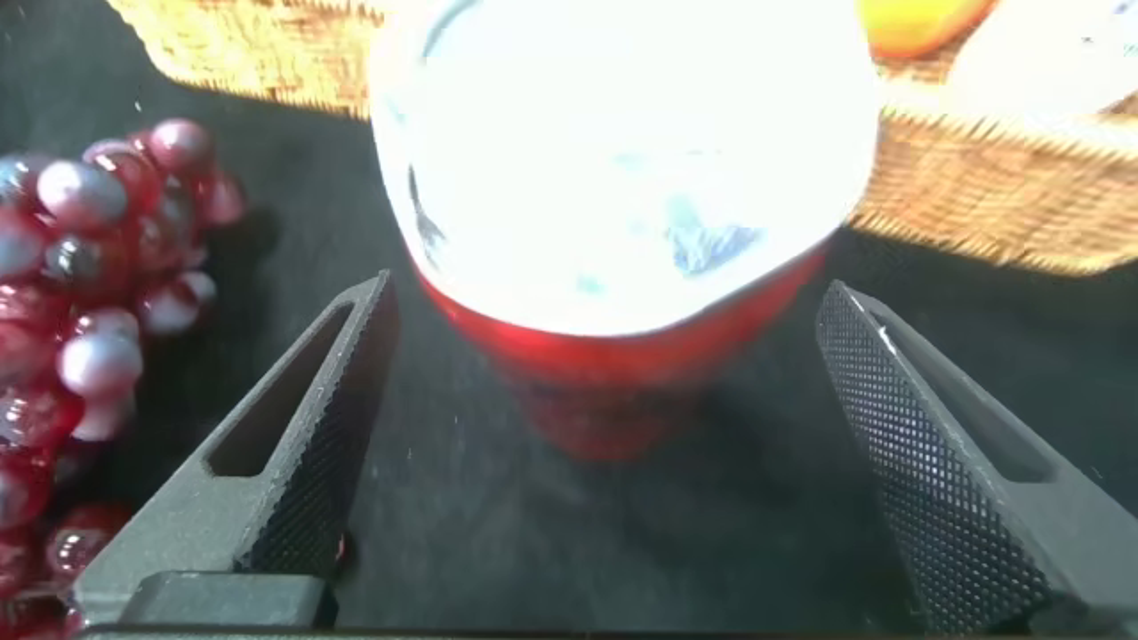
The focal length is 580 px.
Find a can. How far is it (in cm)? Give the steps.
Position in the image: (623, 232)
Edges: (400, 230), (833, 230)
Apparent span = 833 − 400 = 433 px
Real span ≈ 4.3 cm
Distance = focal length × real span / apparent span = 580 × 4.3 / 433 = 5.8 cm
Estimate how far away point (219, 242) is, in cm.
22.1
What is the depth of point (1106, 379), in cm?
18.6
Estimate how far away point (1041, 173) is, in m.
0.158
